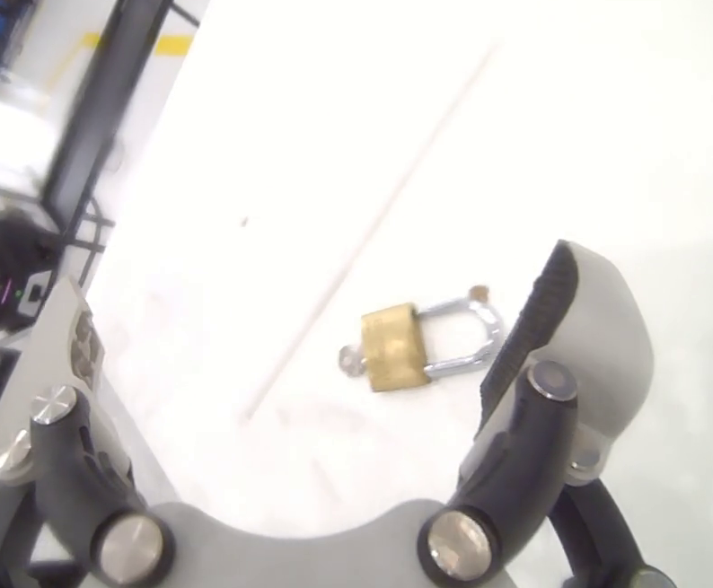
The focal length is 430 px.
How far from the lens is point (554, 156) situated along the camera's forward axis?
22.1 centimetres

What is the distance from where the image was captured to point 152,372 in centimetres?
38.3

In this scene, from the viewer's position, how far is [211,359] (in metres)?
0.34

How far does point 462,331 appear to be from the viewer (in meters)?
0.23

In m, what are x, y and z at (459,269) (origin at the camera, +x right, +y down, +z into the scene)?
(0.056, -0.014, 0.241)

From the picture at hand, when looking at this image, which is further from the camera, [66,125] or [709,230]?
[66,125]

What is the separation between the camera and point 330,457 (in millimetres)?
268

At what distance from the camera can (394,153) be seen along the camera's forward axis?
10.79 inches

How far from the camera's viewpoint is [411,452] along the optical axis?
0.24 m

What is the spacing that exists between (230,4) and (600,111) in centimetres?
39.1

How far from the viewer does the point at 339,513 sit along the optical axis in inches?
10.18

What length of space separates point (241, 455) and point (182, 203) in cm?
23.9

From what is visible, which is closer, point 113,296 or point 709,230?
point 709,230

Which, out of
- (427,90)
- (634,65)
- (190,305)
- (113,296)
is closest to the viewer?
(634,65)

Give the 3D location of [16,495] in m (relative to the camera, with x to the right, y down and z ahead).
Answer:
(-0.060, 0.036, 0.072)

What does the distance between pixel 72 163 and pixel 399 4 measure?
3.625 feet

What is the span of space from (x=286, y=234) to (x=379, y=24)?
16.7 centimetres

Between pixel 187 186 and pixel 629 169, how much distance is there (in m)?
0.35

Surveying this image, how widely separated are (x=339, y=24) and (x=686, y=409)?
0.33 m

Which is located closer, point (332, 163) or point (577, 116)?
point (577, 116)

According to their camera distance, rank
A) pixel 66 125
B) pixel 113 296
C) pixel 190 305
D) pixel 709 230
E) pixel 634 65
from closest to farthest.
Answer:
pixel 709 230 → pixel 634 65 → pixel 190 305 → pixel 113 296 → pixel 66 125

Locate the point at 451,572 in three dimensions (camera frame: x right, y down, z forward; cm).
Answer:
(1.2, 3.4, 5.7)

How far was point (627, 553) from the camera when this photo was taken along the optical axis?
3.22 inches
